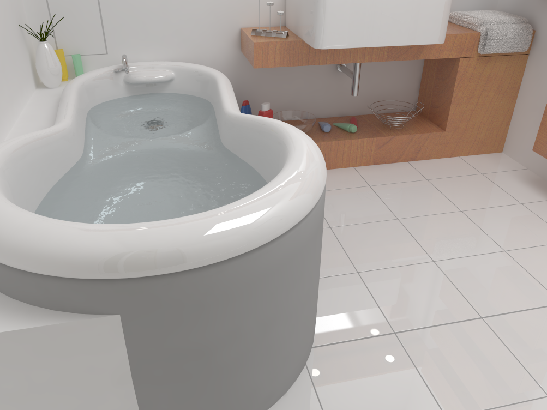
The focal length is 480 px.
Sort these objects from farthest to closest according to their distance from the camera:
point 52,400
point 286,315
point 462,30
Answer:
point 462,30
point 286,315
point 52,400

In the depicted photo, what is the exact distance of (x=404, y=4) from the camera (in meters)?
2.14

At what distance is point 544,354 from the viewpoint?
61.8 inches

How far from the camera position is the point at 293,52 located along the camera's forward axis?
233 centimetres

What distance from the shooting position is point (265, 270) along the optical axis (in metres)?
1.11

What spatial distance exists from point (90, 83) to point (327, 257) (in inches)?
53.6

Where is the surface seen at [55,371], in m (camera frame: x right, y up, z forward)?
(-0.47, -0.36, 1.05)

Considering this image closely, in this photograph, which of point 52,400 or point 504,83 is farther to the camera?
point 504,83

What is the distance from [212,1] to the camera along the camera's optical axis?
8.09 ft

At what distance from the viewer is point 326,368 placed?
151 centimetres

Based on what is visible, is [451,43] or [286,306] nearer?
[286,306]

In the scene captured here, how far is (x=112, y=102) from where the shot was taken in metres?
2.35

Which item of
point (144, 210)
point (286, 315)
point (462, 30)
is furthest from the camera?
point (462, 30)

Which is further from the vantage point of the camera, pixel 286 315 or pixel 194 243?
pixel 286 315

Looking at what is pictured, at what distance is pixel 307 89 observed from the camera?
111 inches

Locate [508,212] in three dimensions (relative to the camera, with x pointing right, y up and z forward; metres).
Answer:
(1.13, -0.04, 2.32)

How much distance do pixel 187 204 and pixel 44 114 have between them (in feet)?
3.13

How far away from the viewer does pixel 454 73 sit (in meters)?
2.61

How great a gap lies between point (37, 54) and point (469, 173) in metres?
2.29

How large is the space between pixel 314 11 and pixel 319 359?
4.77 ft

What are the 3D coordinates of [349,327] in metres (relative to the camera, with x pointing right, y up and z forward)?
(0.26, -0.42, 1.66)

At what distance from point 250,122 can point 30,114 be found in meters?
1.00

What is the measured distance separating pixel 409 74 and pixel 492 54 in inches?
19.2
